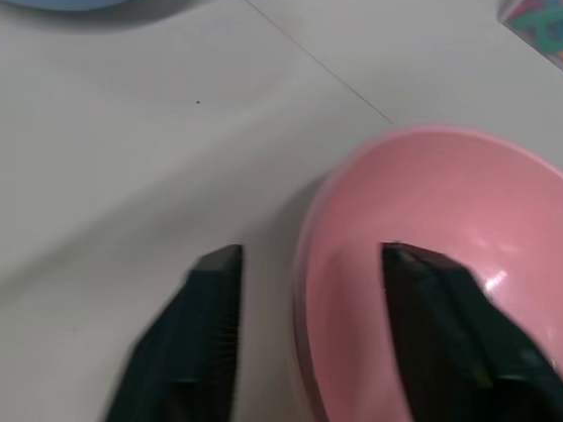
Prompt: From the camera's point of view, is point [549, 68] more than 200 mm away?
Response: Yes

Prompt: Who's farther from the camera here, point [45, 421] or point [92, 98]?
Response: Point [92, 98]

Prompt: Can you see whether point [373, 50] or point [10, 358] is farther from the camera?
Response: Point [373, 50]

